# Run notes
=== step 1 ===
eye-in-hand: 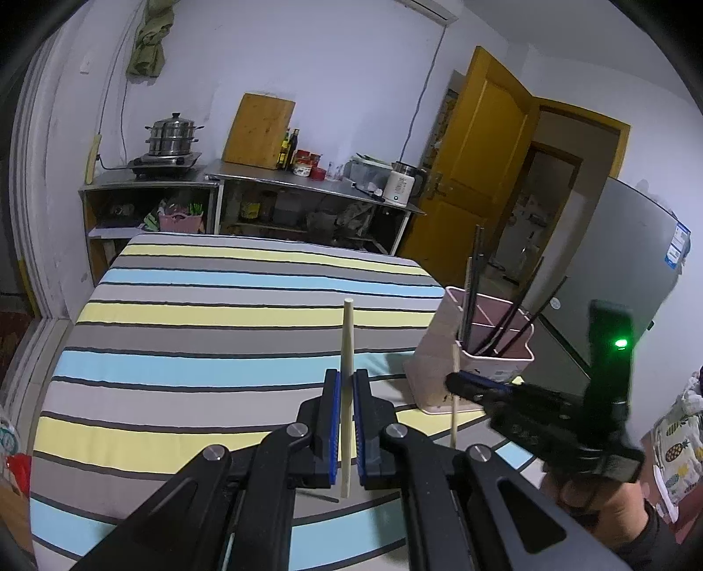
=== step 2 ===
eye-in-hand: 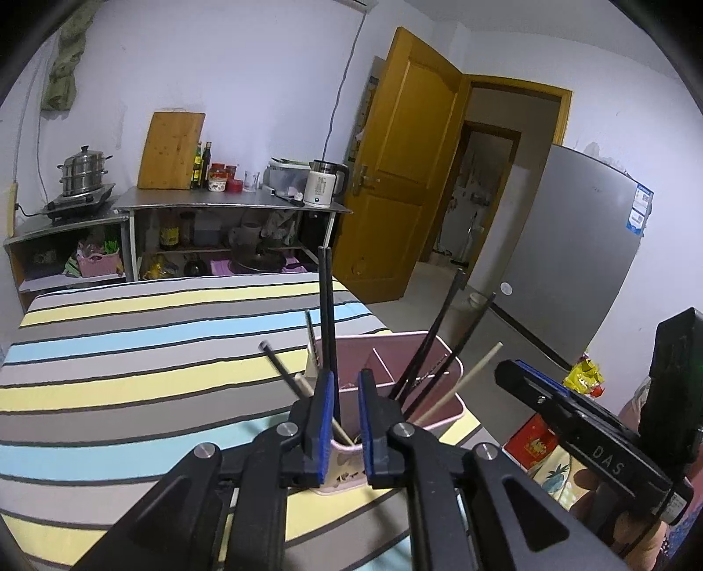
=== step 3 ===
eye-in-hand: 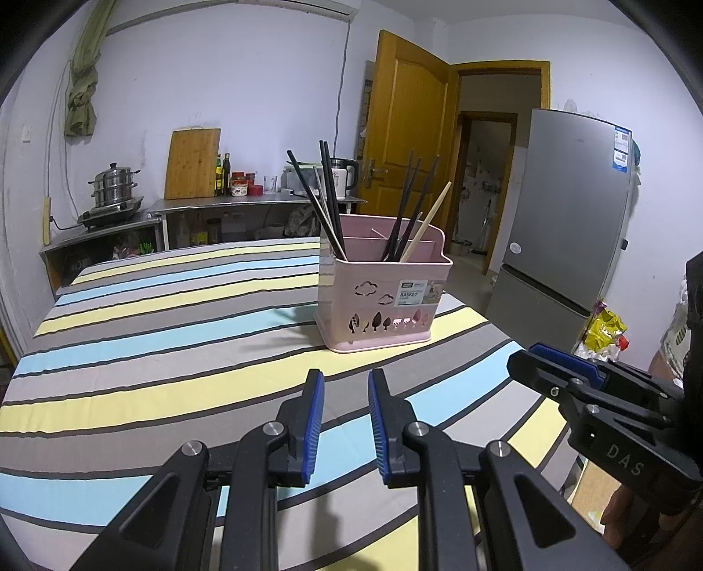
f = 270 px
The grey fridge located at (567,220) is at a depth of 76 cm.
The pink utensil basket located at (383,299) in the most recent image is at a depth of 30 cm.
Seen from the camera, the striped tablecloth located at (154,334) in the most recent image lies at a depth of 29 cm.
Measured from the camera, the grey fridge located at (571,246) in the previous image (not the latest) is 74 cm away.
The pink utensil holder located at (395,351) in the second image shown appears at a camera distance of 28 cm.
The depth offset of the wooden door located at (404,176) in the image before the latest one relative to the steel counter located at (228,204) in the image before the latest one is 54 cm.
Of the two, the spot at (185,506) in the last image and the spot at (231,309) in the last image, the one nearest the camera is the spot at (185,506) in the last image.
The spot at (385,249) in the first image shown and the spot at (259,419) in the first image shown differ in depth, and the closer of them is the spot at (259,419) in the first image shown.
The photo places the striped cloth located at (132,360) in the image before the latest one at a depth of 29 cm.
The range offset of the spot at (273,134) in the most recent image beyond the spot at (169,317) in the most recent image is 112 cm.
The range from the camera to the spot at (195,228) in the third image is 138 cm.
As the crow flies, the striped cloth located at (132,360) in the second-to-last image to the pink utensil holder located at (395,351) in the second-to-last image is 36 cm.
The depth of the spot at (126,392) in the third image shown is 20 cm.
